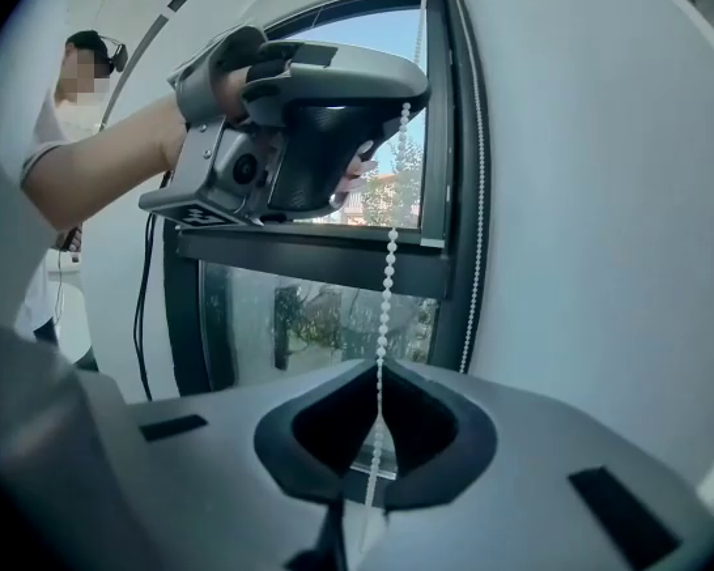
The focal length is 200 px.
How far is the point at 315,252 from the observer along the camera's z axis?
1.036 feet

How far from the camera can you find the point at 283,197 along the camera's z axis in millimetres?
115

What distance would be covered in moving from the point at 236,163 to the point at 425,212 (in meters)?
0.22

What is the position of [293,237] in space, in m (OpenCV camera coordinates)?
(-0.108, -0.080, 0.324)

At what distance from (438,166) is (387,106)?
185 millimetres

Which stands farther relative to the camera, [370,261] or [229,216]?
[370,261]

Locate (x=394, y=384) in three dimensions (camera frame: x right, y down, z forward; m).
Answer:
(0.017, 0.049, 0.092)

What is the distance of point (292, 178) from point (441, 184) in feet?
0.67

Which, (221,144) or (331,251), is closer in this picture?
(221,144)

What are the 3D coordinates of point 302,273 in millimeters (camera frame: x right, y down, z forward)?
(-92, -19, 331)

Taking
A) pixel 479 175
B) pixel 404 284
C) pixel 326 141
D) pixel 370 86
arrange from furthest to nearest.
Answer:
pixel 404 284
pixel 479 175
pixel 326 141
pixel 370 86

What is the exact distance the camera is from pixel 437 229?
0.24 m

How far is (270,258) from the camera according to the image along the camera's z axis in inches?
13.78

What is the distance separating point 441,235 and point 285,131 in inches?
8.31

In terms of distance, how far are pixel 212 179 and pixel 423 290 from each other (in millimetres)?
259

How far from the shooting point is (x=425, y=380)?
7.9 centimetres

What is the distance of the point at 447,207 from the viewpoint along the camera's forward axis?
0.765 ft

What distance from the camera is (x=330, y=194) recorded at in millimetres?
113

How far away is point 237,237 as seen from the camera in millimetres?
373

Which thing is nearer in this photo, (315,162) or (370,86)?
(370,86)

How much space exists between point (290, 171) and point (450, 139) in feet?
0.80

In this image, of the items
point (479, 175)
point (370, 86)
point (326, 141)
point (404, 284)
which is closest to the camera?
point (370, 86)

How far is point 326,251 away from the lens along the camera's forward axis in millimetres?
309
